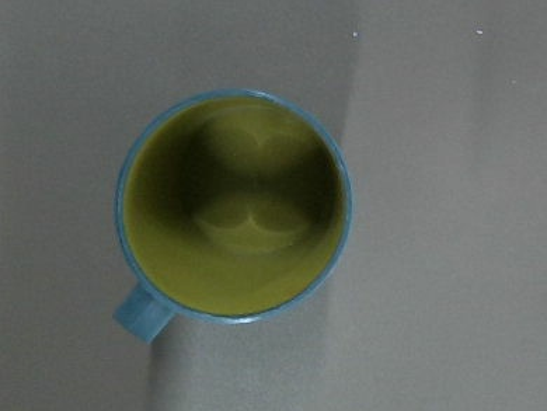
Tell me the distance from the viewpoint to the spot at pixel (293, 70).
The depth is 31.7 centimeters.
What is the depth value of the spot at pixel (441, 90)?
31.5 centimeters from the camera.
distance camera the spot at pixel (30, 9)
It's about 31.9 centimeters away.
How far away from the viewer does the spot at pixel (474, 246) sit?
Its depth is about 32.4 centimeters.
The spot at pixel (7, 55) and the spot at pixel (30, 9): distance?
The distance is about 2.5 centimeters.
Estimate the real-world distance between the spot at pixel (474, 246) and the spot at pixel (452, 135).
Around 5.8 centimeters.
